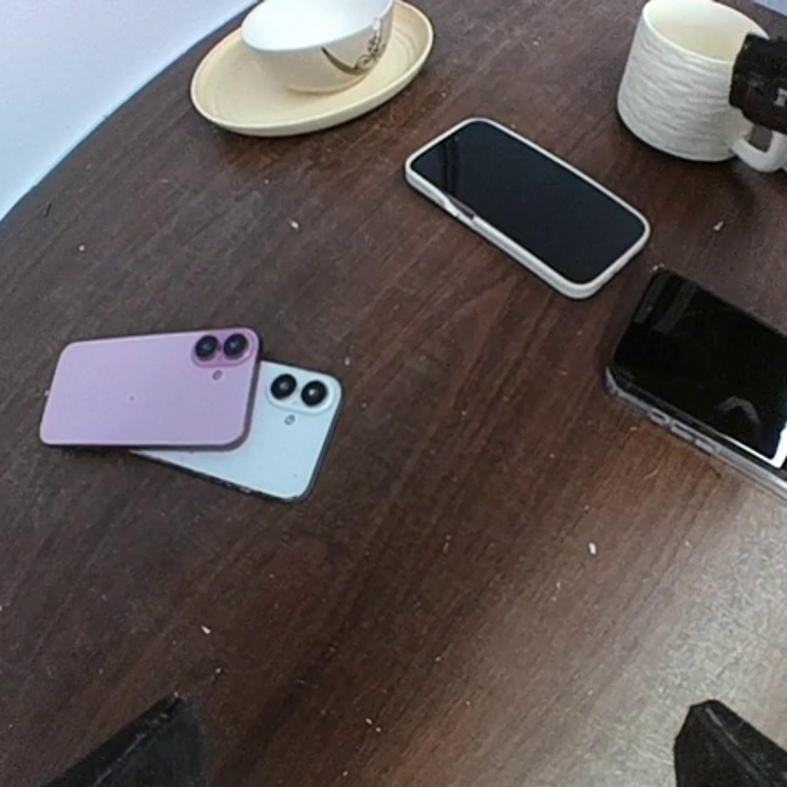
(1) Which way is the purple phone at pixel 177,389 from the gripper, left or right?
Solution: left
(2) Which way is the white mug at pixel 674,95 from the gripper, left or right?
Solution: right
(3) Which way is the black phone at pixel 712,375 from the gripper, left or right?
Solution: right
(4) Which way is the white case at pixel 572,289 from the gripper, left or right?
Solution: right
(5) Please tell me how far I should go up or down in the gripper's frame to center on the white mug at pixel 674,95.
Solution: up 15.7 cm
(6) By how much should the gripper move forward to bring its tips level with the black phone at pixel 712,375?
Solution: approx. 21.2 cm
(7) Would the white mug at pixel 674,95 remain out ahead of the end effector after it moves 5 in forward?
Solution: yep
